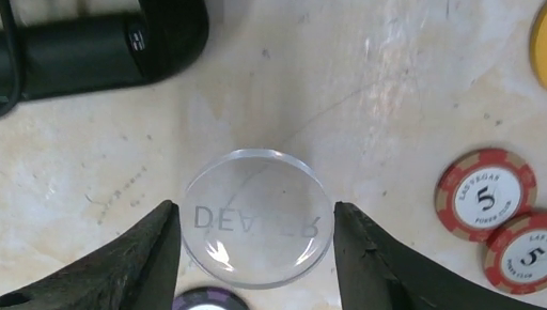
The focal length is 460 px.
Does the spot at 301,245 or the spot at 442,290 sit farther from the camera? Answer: The spot at 301,245
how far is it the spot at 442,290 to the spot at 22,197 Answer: 165 mm
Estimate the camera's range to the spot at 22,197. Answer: 182 mm
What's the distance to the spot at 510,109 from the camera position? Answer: 172 mm
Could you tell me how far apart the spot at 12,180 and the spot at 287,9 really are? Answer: 124 mm
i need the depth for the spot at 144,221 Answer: 122 mm
